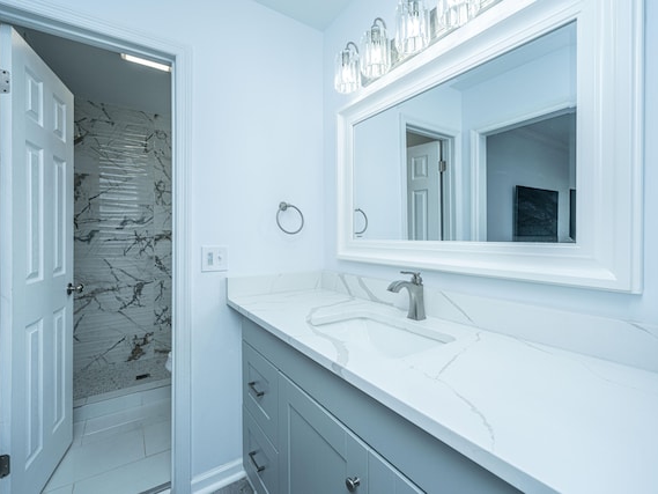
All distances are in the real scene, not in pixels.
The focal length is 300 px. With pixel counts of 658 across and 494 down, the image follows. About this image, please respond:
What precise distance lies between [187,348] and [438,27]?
1631mm

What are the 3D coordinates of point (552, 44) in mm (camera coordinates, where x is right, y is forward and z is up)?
(625, 895, 570)

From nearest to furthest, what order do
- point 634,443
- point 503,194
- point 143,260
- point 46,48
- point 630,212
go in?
point 634,443
point 630,212
point 503,194
point 46,48
point 143,260

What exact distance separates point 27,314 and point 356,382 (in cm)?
146

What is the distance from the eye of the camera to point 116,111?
7.57 ft

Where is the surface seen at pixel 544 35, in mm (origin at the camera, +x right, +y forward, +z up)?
(607, 902, 602)

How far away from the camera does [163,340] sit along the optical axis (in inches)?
96.6

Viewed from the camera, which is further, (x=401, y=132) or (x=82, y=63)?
(x=82, y=63)

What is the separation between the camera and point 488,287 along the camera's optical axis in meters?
1.05

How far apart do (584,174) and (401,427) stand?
0.79m

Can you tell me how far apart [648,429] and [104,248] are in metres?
2.83

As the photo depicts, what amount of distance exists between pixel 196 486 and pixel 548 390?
59.6 inches

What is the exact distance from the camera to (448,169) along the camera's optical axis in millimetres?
1207

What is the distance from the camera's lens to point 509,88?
100 cm

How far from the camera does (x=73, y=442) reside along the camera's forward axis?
67.5 inches

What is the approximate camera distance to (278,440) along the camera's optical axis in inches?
43.4

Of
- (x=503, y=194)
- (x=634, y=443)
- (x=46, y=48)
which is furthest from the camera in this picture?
(x=46, y=48)

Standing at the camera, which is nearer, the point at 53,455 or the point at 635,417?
the point at 635,417

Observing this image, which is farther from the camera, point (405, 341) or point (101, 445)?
point (101, 445)

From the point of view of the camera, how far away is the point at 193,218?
1371 mm

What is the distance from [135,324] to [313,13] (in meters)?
2.48

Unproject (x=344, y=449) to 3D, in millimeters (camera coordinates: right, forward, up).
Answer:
(35, 775, -513)

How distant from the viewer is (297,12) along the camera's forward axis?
63.9 inches
